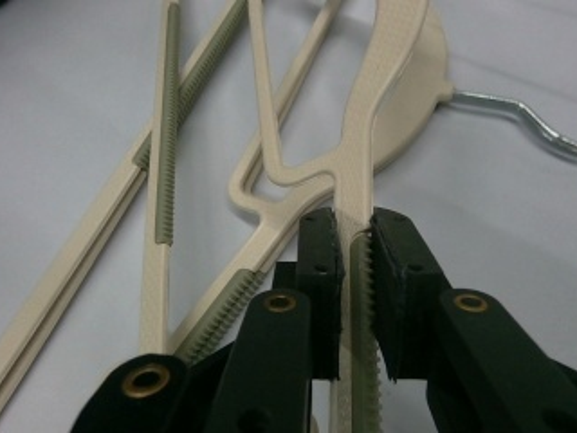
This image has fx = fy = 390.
From where this photo was taken, how far away is pixel column 76, row 92? Give it in centimeters. Round it.
Answer: 23 cm
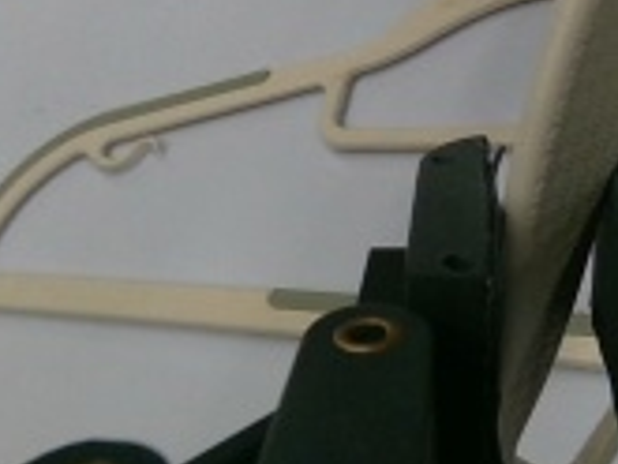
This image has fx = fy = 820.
From where this photo was taken, how far away is pixel column 271, row 308? Give it in centimeters. Round it.
Answer: 23 cm
